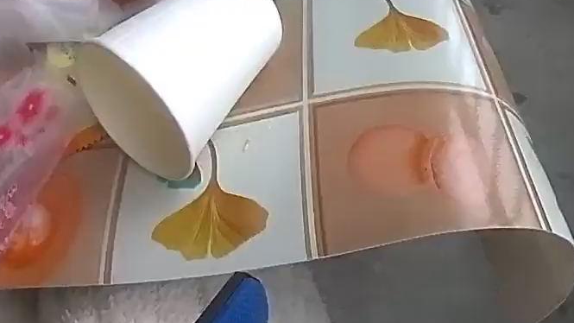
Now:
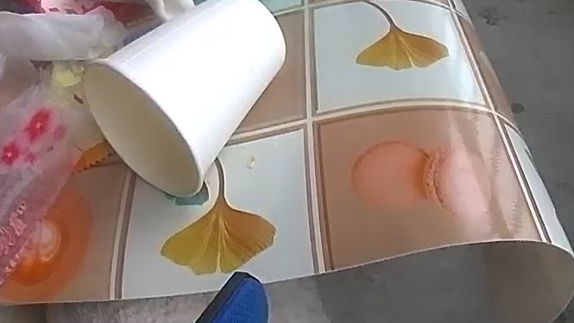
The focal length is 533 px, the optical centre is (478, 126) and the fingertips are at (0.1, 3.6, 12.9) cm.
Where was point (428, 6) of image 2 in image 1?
out of view
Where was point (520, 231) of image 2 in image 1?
[520, 218]
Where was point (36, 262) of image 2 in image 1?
[26, 245]
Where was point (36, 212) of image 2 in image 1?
[27, 194]
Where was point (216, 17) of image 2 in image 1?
out of view
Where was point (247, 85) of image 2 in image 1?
[242, 66]
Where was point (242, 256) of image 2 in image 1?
[234, 241]
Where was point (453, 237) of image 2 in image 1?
[451, 223]
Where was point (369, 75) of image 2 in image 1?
[368, 57]
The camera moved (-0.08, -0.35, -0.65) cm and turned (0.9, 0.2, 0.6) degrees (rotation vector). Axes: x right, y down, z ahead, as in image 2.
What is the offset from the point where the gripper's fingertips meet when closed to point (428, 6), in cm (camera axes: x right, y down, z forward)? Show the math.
Same point in image 1: out of view, so can't triangulate
Depth by eye ≈ 33.0 cm
Right of the camera ≈ -3.2 cm
Down from the camera ≈ -7.6 cm
From the fingertips = (right, down, depth) - fingertips = (-3.2, -7.6, 33.0) - (0.1, 3.6, 12.9) = (-3.3, -11.2, 20.1) cm
Between the fingers? no
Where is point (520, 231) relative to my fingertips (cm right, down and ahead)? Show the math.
Same point in image 1: (520, 218)
Lens distortion: small
With the camera's turn undone = (520, 218) rotated by (-0.9, -0.2, -0.6) degrees = (519, 226)
Disparity in y = 226 - 231 = -5 px, too small to triangulate
Depth by eye ≈ 22.3 cm
Right of the camera = (x - centre x) × depth / focal length = (520 - 478) × 22.3 / 533 = 1.8 cm
Down from the camera = (y - centre y) × depth / focal length = (231 - 126) × 22.3 / 533 = 4.4 cm
From the fingertips = (right, down, depth) - fingertips = (1.8, 4.4, 22.3) - (0.1, 3.6, 12.9) = (1.7, 0.8, 9.4) cm
Between the fingers? no
